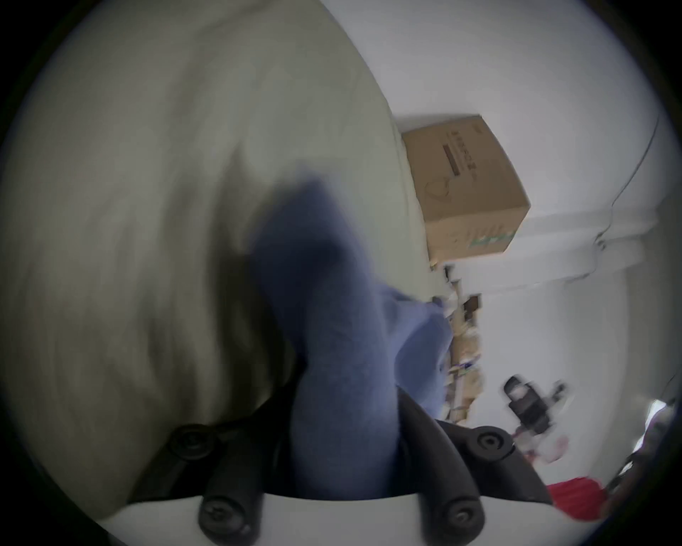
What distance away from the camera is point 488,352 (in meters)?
2.349

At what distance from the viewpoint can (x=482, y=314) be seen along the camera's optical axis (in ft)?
8.313

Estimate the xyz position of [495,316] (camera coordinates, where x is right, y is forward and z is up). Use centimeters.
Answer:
(232.5, 242.3, -63.8)

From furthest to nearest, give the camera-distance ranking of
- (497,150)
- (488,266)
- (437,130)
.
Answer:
1. (488,266)
2. (437,130)
3. (497,150)

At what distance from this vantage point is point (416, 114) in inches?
31.24

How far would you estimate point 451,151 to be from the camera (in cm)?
75.8

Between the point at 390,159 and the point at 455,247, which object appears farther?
the point at 455,247

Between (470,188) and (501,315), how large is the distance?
2.703m

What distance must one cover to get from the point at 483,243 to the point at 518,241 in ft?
5.671

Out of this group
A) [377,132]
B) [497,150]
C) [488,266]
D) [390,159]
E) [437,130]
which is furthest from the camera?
[488,266]

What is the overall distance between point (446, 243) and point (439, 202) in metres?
0.240

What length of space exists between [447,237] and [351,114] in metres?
0.813

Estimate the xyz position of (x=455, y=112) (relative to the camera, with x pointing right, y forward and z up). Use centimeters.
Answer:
(60.7, 72.5, 85.7)

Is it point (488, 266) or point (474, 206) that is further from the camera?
point (488, 266)

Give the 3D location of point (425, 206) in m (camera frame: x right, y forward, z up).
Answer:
(0.354, 0.777, 0.286)

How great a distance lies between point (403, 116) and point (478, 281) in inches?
107.70

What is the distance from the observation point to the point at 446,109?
72.3 centimetres

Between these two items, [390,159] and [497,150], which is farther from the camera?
[497,150]

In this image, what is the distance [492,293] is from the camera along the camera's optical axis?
8.246 feet

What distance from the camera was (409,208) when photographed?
1.251 ft

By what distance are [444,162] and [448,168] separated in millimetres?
44

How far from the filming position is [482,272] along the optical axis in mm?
2629

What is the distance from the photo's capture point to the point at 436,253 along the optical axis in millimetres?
1036
